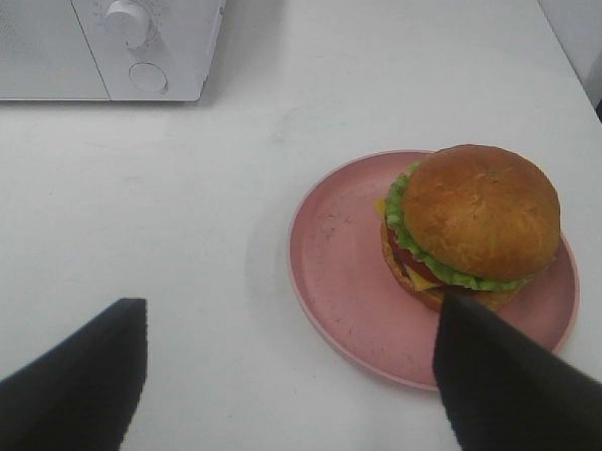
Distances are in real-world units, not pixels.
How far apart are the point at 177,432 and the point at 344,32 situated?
47.4cm

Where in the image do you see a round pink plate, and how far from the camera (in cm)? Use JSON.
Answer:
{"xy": [342, 272], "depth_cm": 39.5}

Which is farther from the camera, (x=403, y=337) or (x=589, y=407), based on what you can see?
(x=403, y=337)

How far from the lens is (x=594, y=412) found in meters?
0.074

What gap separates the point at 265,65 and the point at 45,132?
0.244m

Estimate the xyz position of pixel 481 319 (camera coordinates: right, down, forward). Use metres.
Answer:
(0.036, 0.019, 0.105)

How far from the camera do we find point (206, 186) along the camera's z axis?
46.1 centimetres

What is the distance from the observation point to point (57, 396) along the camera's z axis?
77 millimetres

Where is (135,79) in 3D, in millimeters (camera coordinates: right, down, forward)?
(-162, -143, 489)

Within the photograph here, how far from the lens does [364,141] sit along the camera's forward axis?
1.613 ft

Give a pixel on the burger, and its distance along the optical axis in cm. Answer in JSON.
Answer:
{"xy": [471, 224], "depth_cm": 31.4}

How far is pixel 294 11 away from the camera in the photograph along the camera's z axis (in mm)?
635

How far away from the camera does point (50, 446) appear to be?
0.245 ft

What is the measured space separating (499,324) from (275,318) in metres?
0.289

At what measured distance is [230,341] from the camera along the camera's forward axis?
0.372 m

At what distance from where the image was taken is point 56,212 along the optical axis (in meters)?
0.447

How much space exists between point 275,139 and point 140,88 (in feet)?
0.473

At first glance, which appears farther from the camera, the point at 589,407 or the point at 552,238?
the point at 552,238

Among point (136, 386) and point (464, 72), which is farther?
point (464, 72)
